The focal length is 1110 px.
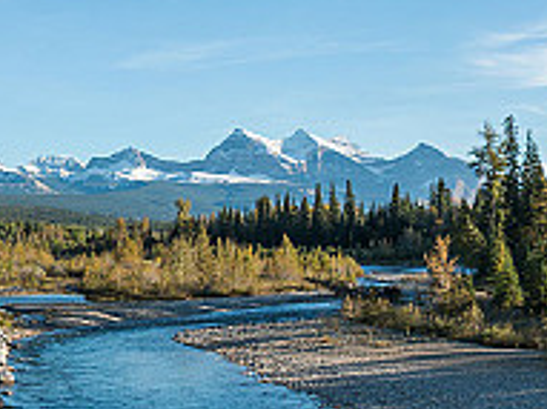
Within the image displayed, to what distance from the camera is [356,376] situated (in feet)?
139

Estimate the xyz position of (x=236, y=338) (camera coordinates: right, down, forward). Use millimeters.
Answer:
(-1690, 7236, 59939)

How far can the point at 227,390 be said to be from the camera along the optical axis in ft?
132

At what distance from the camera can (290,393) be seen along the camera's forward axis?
129ft

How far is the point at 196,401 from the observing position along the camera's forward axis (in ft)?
123

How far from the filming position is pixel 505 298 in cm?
6130

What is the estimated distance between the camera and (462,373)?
41949mm

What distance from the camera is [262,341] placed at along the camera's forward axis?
189 ft

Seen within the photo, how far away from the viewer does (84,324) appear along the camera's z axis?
74.5 metres

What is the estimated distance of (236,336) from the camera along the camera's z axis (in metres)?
61.4

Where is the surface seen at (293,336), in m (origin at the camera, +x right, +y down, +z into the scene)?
(1.33, 7.06, 59.32)

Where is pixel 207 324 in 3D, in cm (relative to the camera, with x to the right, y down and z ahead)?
(-382, 772, 7180)
